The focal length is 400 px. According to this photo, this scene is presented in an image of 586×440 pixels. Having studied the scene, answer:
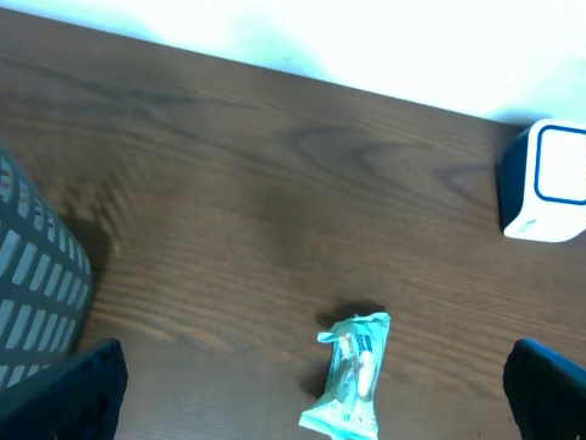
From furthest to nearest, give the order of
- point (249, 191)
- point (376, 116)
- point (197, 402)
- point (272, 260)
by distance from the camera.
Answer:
point (376, 116) → point (249, 191) → point (272, 260) → point (197, 402)

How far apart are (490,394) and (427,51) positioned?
1.256 ft

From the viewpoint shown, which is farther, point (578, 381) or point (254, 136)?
point (254, 136)

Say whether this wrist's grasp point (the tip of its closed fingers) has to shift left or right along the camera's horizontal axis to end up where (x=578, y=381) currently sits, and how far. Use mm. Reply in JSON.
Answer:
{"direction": "right", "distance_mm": 47}

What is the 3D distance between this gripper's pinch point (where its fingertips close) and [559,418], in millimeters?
53

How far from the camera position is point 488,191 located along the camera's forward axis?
487 millimetres

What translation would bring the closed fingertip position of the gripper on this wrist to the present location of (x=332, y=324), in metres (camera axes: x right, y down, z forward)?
(0.038, 0.076, 0.319)

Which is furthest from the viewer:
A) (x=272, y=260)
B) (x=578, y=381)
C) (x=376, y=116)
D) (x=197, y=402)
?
(x=376, y=116)

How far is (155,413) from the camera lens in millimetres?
372

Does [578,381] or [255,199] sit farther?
[255,199]

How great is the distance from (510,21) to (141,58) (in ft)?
1.435

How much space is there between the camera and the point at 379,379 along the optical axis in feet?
1.303

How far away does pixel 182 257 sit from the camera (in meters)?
0.428

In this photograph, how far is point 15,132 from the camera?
18.33 inches

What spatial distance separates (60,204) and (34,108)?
0.133 metres

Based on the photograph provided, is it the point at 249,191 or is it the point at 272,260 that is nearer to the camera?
the point at 272,260

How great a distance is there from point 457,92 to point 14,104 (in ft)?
1.771

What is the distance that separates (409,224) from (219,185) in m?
0.227

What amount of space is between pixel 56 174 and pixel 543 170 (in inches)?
21.11

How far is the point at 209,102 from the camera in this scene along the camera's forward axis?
502 mm

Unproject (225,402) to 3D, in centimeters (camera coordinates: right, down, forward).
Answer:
(-6.4, 17.4, 38.0)

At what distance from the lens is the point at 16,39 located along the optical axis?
51.3 cm

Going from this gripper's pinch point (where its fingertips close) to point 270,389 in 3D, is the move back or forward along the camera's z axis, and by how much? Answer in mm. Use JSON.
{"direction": "forward", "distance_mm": 292}

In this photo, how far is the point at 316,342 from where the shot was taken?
0.406 m

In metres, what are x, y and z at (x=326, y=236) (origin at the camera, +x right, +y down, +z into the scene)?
(0.038, 0.019, 0.449)

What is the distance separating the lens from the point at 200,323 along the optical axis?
15.94 inches

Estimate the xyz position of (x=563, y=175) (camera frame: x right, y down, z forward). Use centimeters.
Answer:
(29.6, -4.9, 41.6)
